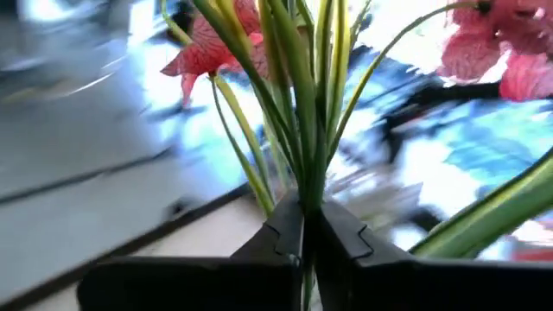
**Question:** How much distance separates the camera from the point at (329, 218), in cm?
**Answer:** 8.1 cm

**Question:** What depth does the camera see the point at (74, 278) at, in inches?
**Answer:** 19.0 in

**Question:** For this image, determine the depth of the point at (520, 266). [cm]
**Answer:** 3.5 cm

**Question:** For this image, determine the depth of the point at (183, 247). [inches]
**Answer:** 23.9 in

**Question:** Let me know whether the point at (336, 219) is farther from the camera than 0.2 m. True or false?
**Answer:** false

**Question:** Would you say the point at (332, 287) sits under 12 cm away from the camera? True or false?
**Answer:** true

